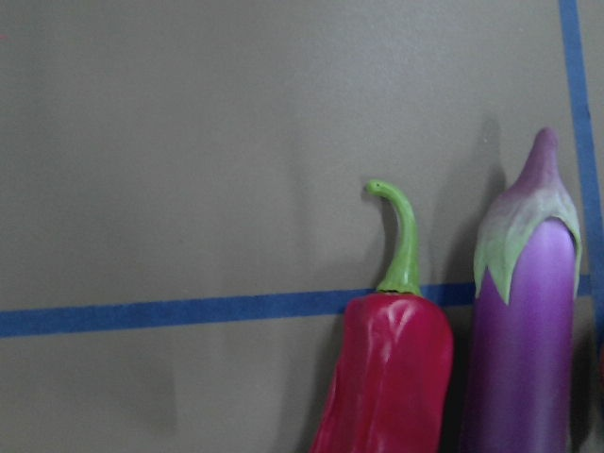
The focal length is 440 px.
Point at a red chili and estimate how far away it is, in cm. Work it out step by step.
Position in the image: (387, 395)
Edge pixels: (344, 316), (452, 339)
Apparent size = √((452 - 344)² + (339 - 316)²) = 110 px
True size ≈ 4.1 cm
Distance from the camera = focal length · true size / apparent size = 440 · 4.1 / 110 = 16.4 cm
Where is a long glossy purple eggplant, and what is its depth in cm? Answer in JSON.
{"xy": [527, 259], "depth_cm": 16.0}
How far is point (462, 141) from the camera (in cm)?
19.8
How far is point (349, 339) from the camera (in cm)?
16.3
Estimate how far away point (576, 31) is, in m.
0.211
